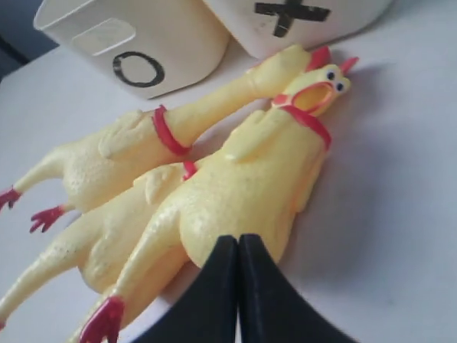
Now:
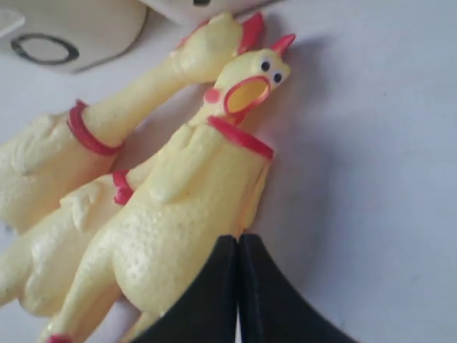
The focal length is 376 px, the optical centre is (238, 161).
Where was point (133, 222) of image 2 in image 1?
[205, 178]
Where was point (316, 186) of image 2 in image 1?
[370, 181]
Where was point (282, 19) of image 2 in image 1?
[345, 53]
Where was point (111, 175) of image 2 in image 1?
[181, 163]
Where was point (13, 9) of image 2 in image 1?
[127, 28]
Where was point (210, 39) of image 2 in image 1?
[283, 60]
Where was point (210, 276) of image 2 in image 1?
on the gripper
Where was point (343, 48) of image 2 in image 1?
[398, 71]
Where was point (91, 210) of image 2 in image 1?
[162, 185]
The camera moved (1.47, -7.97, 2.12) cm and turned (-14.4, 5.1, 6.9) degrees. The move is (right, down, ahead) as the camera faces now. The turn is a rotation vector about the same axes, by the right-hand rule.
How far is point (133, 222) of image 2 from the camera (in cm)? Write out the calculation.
Same point in image 1: (205, 178)
Lens distortion: small
Corrected for the turn = (205, 178) rotated by (14.4, -5.1, -6.9) degrees = (166, 88)
Disparity in y = 88 − 222 = -134 px
Pixels from centre = 88 − 161 = -73 px
Depth = (focal length × move down − pixels from centre × move ahead) / disparity = (376 × (-7.97) − (-73) × 2.12) / (-134) = (-2996.72 − (-154.76)) / (-134) = -2841.96 / (-134) = 21.2 cm
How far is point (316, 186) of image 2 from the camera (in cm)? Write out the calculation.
Same point in image 1: (370, 181)
Lens distortion: small
Corrected for the turn = (370, 181) rotated by (14.4, -5.1, -6.9) degrees = (332, 72)
Disparity in y = 72 − 186 = -114 px
Pixels from centre = 72 − 161 = -89 px
Depth = (focal length × move down − pixels from centre × move ahead) / disparity = (376 × (-7.97) − (-89) × 2.12) / (-114) = (-2996.72 − (-188.68)) / (-114) = -2808.04 / (-114) = 24.6 cm
